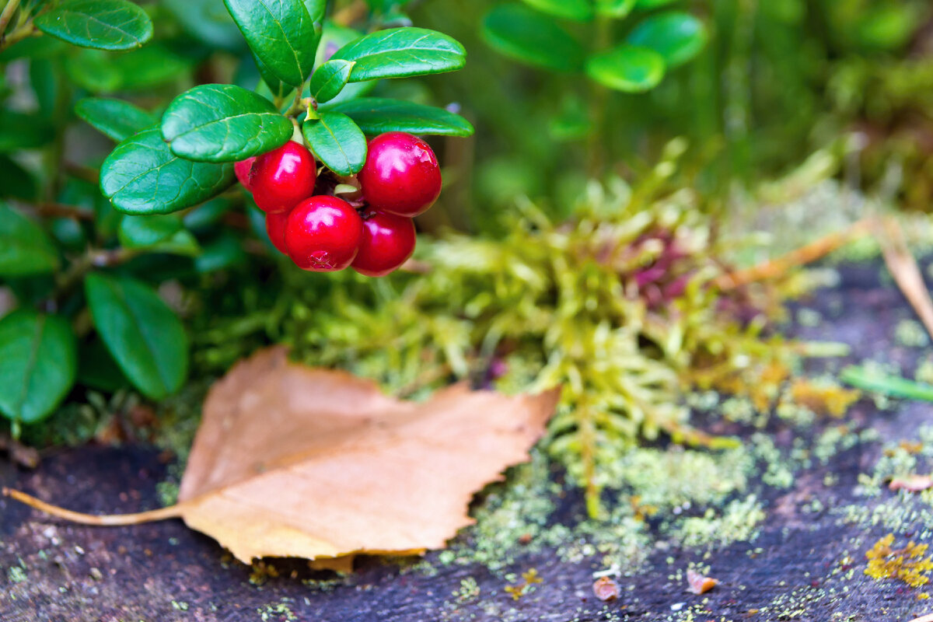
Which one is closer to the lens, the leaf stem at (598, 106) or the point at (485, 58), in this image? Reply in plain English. The leaf stem at (598, 106) sits closer.
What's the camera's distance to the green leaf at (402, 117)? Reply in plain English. Estimated at 99 millimeters.
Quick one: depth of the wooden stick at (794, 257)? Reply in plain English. Approximately 152 millimeters.
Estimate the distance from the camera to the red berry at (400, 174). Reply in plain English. The red berry at (400, 174) sits about 93 millimeters away.
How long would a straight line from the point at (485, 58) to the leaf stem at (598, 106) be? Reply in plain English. Close to 37 millimeters.
